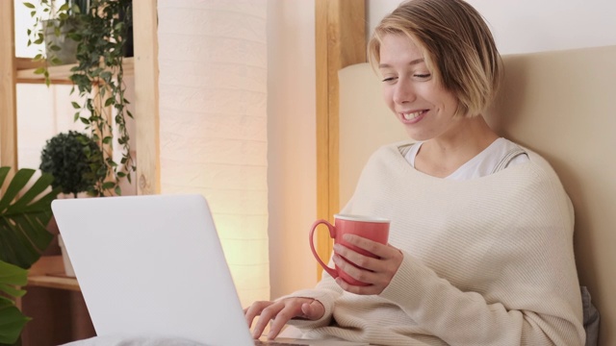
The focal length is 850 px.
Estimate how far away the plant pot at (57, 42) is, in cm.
248.4
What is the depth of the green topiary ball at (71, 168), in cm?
259.6
